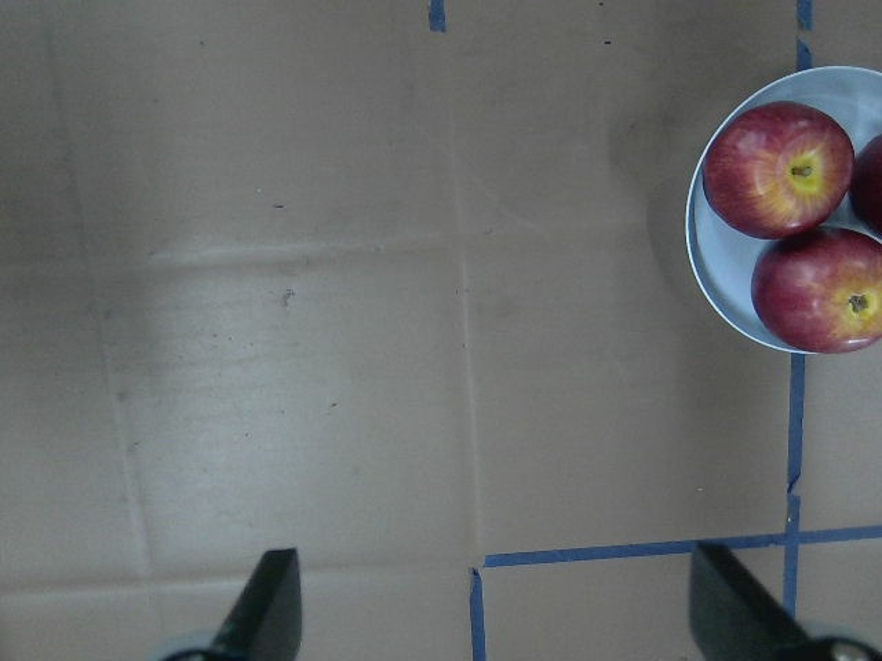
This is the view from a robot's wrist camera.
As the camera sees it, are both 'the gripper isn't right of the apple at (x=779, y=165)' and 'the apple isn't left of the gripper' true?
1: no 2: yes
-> 2
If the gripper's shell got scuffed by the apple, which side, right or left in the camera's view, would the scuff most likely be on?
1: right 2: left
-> 1
